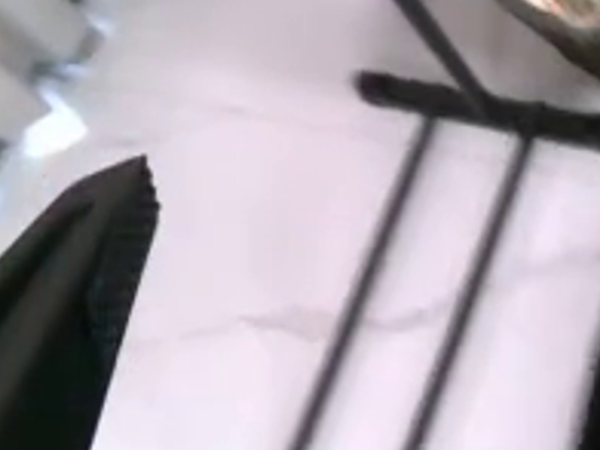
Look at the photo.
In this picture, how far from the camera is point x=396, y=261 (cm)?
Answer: 126 cm.
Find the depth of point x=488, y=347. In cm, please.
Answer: 116 cm.
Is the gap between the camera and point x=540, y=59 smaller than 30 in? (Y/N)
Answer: N.
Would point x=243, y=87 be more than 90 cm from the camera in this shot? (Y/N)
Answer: Y.
